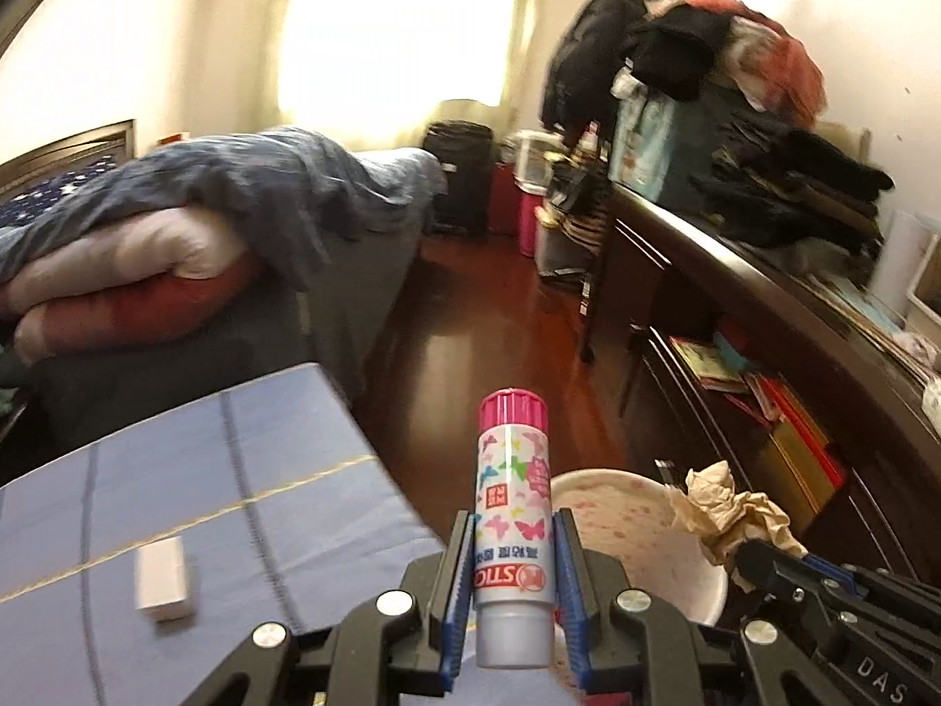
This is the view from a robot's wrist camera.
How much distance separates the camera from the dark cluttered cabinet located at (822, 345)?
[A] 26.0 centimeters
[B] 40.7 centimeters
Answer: B
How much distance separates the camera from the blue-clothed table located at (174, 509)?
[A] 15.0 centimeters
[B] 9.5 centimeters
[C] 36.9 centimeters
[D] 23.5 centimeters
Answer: D
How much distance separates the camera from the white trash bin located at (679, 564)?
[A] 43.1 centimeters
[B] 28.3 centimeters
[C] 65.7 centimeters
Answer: A
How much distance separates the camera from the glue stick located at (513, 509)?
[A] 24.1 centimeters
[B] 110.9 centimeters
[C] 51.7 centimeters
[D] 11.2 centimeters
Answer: D
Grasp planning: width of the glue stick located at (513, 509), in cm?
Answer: 2.1 centimeters
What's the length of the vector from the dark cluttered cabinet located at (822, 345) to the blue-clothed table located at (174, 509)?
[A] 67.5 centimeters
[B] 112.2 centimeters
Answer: A
